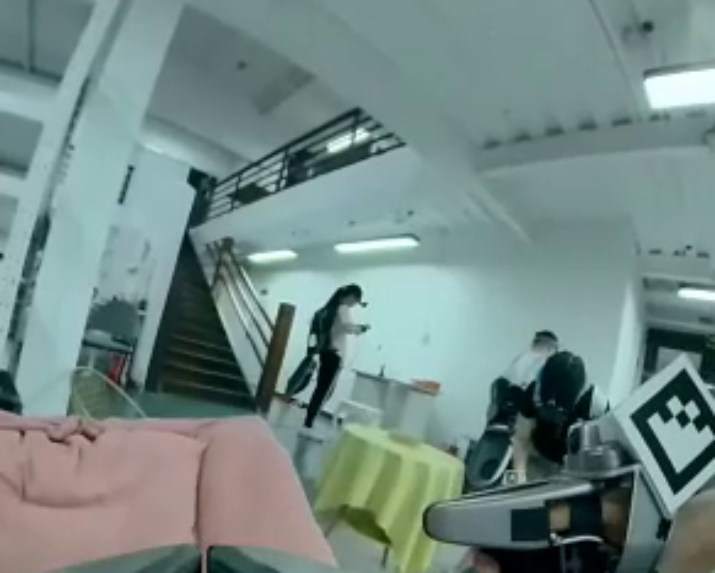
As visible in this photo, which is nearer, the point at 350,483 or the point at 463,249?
the point at 350,483

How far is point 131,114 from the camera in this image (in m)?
1.281

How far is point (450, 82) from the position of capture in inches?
97.63

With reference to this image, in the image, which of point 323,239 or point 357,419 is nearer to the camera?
point 357,419

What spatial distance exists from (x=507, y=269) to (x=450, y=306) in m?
0.697

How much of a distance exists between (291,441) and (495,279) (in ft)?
8.510

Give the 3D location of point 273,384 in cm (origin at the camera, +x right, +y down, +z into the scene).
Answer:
(-87.6, 107.7, 396.3)

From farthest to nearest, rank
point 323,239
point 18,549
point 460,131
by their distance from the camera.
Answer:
1. point 323,239
2. point 460,131
3. point 18,549

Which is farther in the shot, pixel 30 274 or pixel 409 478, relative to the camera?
pixel 409 478

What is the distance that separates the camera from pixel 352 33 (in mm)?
2182

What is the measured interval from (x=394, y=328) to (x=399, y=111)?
2.649 m

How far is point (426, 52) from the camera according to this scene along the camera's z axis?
226.8 centimetres

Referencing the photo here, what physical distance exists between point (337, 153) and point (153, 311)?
3.027 meters

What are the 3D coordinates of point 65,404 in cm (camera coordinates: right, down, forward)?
(-105.4, 41.9, 102.6)

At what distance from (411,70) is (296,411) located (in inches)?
128.51

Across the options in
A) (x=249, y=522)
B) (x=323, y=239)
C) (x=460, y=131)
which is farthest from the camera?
(x=323, y=239)

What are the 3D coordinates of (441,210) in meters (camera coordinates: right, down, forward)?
(0.901, -0.809, 4.273)

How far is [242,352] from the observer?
14.000 feet

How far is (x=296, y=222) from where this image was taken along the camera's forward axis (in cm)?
482.8

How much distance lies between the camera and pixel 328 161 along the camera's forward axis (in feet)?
16.041

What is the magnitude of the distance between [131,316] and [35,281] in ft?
5.311

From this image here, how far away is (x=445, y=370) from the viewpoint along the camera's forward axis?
405.9 cm

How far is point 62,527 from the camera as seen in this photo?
0.229 meters
